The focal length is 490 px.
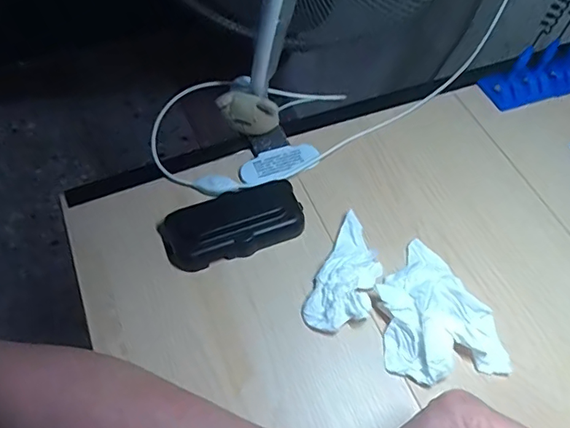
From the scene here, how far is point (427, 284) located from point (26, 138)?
134.4 cm

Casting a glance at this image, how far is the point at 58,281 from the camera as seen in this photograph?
46.86 inches

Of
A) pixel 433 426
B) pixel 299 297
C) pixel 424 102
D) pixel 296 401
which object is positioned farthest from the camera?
pixel 424 102

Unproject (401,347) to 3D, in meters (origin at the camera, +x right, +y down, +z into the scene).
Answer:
(0.083, 0.095, 0.349)

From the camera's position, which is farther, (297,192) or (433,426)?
(297,192)

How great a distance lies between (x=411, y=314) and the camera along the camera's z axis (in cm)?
35.0

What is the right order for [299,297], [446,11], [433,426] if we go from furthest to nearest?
[446,11]
[299,297]
[433,426]

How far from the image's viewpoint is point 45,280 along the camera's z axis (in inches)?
46.53

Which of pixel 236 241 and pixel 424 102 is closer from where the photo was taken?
pixel 236 241

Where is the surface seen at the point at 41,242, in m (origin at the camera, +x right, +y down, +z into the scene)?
(-0.588, 0.069, 1.176)

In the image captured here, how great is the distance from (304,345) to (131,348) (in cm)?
12.5

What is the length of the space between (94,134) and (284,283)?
47.10 inches

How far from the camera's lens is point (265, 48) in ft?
1.230

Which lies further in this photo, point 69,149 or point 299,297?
point 69,149

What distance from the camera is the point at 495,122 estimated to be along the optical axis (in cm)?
48.4

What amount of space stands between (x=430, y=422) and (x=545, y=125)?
0.356 m

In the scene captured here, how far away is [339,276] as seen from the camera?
36.2 centimetres

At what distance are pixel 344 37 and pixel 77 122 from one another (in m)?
0.969

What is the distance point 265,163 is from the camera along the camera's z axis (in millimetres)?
428

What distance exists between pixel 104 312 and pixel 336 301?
0.567 feet

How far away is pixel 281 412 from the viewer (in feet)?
1.069

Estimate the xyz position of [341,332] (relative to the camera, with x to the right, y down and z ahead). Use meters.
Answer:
(0.041, 0.087, 0.356)

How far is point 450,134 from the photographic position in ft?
1.547
